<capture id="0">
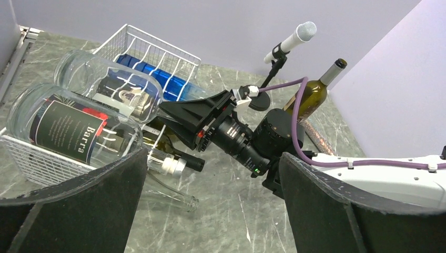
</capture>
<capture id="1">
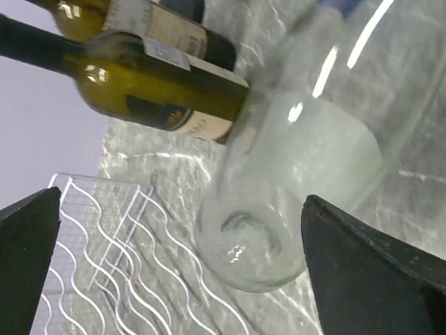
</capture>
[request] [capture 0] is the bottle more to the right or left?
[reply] left
